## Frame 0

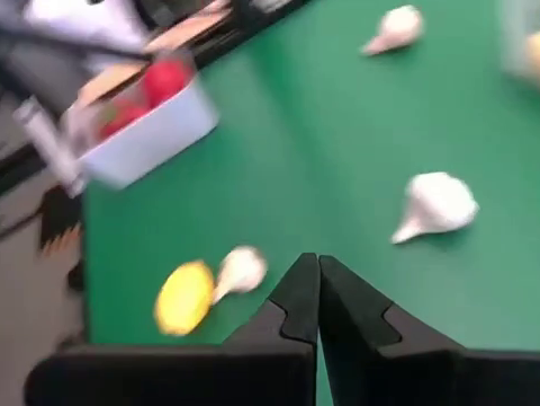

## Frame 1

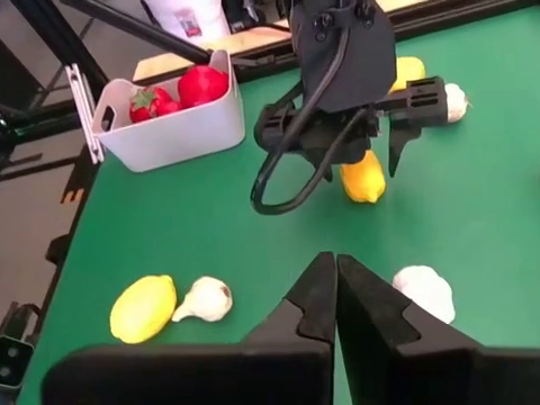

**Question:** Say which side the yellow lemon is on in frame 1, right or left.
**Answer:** Right.

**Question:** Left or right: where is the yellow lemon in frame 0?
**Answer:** Left.

